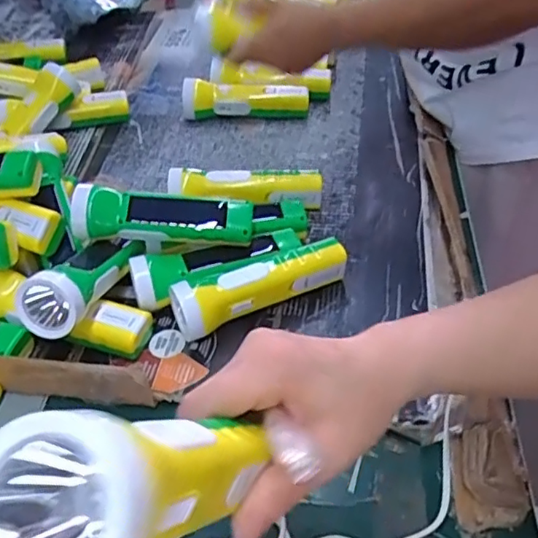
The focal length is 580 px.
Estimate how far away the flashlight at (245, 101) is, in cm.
77.1
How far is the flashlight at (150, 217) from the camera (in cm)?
54.8
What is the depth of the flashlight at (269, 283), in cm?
53.7
